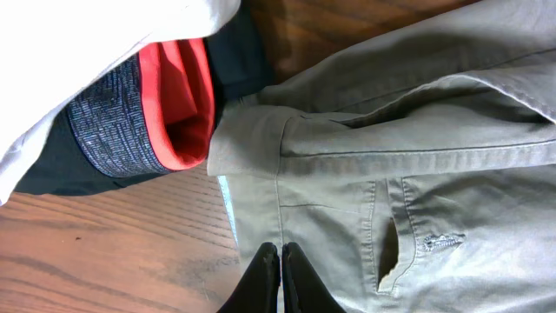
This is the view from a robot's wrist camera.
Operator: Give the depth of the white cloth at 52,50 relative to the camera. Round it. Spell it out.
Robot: ten centimetres
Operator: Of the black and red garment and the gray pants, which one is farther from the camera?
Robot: the gray pants
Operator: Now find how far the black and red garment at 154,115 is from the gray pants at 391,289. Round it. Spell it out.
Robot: twenty-two centimetres
